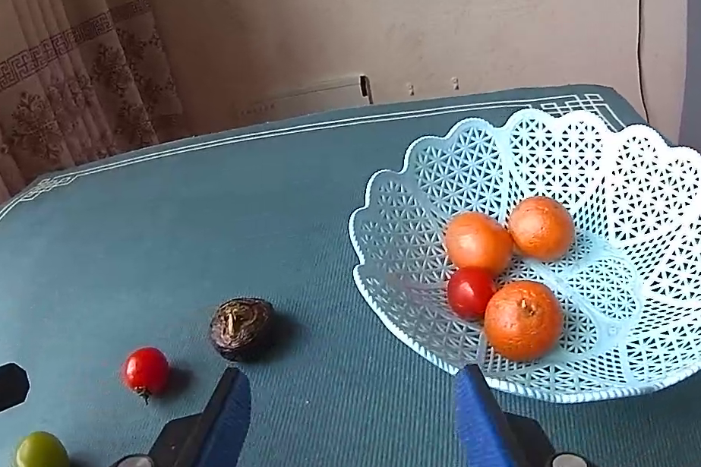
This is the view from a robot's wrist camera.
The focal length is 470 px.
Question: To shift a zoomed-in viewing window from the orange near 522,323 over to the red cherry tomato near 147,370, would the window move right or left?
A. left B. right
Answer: A

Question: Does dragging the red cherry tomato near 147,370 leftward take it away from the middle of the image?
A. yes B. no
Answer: A

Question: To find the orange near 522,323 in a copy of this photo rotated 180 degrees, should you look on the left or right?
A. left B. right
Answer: A

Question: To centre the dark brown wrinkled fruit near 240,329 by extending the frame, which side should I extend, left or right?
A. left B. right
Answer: A

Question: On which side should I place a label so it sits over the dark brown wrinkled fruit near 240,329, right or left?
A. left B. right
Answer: A

